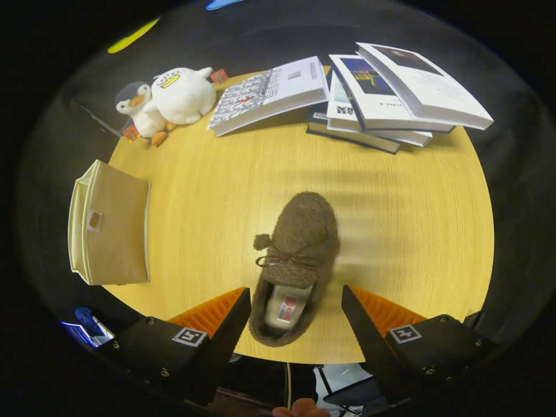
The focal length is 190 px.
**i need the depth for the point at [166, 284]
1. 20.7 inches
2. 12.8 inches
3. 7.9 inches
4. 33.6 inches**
2

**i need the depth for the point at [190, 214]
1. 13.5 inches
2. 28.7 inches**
1

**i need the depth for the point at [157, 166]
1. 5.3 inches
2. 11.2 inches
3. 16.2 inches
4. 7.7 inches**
3

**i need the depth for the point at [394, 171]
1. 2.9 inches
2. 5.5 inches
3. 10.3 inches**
3

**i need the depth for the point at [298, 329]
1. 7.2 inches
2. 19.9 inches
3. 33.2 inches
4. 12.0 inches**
1

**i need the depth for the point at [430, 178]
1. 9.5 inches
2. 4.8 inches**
1

